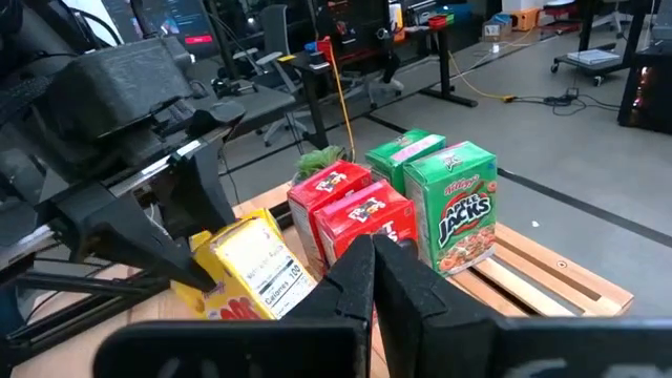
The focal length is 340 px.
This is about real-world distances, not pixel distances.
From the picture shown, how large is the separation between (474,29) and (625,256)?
3871mm

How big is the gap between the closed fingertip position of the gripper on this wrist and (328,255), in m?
0.19

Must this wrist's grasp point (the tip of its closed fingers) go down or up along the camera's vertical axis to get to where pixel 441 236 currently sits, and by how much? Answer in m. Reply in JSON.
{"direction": "down", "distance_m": 0.025}

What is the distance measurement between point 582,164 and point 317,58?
6.399 ft

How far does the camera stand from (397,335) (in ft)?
0.25

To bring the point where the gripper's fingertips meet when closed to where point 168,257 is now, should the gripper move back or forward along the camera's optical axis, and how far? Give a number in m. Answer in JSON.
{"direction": "forward", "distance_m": 0.086}

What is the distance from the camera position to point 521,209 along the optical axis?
1.88 meters

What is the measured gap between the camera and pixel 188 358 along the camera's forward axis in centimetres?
3.5

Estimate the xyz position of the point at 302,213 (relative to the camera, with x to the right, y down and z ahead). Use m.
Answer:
(-0.035, 0.022, 0.301)

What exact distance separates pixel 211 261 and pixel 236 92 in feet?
3.89

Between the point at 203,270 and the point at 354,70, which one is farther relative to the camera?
the point at 354,70

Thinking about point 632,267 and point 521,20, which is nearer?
point 632,267

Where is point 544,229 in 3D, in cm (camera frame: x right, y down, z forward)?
(103.0, 20.5, 171.9)

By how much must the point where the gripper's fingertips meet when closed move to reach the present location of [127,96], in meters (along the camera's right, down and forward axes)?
(-0.111, -0.062, 0.048)

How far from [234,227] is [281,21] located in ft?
11.56

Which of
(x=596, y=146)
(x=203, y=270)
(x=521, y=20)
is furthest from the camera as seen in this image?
(x=521, y=20)

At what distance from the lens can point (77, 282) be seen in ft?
1.95

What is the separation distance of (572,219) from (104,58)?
2053 mm

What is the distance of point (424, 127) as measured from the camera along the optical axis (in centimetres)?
299.3

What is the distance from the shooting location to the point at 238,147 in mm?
3419

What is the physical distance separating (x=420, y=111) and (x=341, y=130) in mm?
785

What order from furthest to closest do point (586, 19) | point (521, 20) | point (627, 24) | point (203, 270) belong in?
point (521, 20)
point (627, 24)
point (586, 19)
point (203, 270)

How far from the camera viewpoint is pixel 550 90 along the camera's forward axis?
3.04m

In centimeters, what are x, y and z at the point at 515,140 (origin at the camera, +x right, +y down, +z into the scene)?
(127.0, -36.1, 248.7)

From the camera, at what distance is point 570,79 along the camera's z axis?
3140 millimetres

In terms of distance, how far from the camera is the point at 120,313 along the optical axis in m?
0.64

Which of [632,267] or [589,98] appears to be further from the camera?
[589,98]
